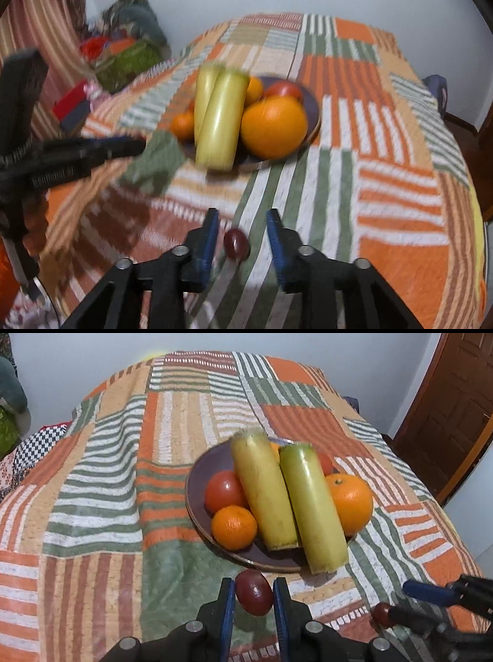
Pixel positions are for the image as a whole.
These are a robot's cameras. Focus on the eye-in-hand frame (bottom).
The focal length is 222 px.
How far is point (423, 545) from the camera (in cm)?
23.6
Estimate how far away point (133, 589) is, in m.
0.160
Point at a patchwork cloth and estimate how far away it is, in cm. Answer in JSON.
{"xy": [92, 497], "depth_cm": 20.1}
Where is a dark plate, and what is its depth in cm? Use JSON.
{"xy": [197, 476], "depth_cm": 22.7}
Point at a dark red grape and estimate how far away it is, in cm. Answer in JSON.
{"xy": [254, 592], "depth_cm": 11.3}
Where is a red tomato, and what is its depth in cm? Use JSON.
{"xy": [224, 490], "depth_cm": 19.1}
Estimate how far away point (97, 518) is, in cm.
19.2
